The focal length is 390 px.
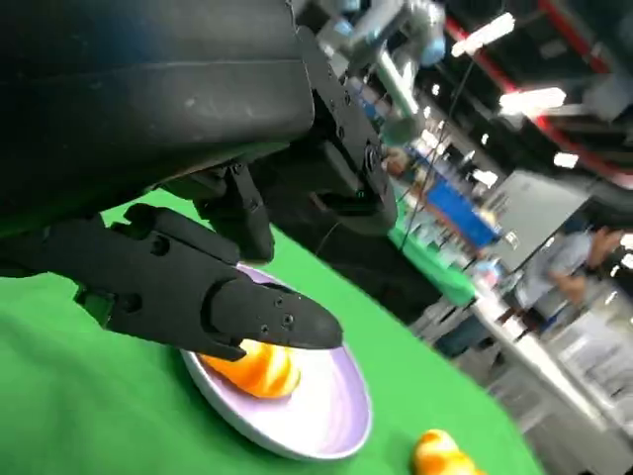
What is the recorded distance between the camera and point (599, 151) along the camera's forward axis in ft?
17.027

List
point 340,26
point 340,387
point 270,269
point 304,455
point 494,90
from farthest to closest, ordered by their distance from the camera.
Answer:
point 494,90 > point 340,26 > point 270,269 > point 340,387 > point 304,455

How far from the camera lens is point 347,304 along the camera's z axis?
595 millimetres

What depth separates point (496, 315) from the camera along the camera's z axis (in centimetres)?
133.5

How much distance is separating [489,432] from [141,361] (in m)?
0.535

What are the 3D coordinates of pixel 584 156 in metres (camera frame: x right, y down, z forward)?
(3.635, -1.145, 5.346)

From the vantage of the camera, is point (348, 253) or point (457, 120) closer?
point (348, 253)

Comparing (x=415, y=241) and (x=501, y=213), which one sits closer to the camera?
(x=415, y=241)

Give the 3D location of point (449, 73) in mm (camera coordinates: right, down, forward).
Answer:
(1940, -2524, 5890)

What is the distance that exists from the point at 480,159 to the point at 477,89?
3.479ft

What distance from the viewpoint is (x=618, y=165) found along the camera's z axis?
5.014 m

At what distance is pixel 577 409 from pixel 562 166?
575.8cm

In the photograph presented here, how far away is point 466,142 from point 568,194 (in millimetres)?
5027

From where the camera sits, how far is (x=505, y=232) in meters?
1.497

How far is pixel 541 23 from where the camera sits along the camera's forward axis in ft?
14.792

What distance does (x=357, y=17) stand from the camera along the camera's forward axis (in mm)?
1788

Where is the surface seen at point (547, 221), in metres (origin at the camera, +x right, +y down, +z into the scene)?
(0.814, -0.065, 1.396)

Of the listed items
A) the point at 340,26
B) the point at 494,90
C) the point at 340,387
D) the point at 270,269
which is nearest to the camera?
the point at 340,387

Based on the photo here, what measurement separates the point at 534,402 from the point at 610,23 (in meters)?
3.979

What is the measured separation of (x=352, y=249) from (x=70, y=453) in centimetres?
94.2

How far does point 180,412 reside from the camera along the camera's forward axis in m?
0.238

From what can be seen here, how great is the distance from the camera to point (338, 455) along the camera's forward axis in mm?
270

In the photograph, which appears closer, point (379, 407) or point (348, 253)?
point (379, 407)
